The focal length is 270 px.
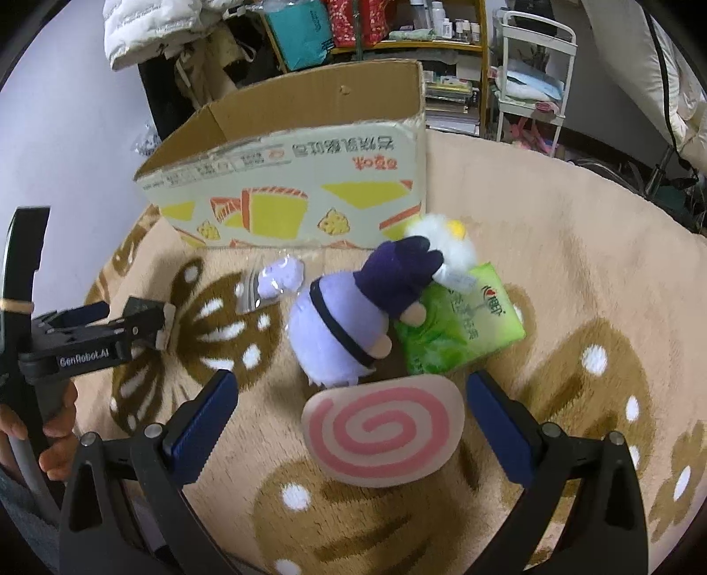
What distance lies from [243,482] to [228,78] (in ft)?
3.649

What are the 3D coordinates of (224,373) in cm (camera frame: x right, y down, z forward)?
(-5.0, 3.1, 9.6)

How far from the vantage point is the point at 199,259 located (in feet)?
0.837

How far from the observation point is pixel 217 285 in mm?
237

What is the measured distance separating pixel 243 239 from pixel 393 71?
0.690 ft

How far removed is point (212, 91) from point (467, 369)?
3.704 feet

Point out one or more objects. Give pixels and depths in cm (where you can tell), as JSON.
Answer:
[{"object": "open cardboard box", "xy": [300, 194], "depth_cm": 17.3}, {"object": "cluttered shelf", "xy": [389, 31]}, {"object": "white fluffy toy", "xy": [444, 241], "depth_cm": 16.2}, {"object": "clear bag", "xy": [276, 283]}, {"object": "green tissue pack", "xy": [459, 325], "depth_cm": 14.8}, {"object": "purple plush doll", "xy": [348, 319], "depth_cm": 14.3}]

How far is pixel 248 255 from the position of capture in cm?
24.2

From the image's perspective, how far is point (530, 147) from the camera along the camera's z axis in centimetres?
68.4

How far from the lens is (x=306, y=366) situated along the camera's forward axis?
0.158 metres

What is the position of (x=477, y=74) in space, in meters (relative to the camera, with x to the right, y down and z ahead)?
(0.405, -0.711, 0.603)

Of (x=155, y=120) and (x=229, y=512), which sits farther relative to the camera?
(x=155, y=120)

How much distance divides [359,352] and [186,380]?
17.0 centimetres

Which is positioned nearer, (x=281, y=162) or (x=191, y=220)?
(x=281, y=162)

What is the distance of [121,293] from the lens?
28.3 cm

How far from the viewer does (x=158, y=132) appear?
709 millimetres

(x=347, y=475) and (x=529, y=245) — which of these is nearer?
(x=347, y=475)

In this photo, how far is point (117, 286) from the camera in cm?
31.0
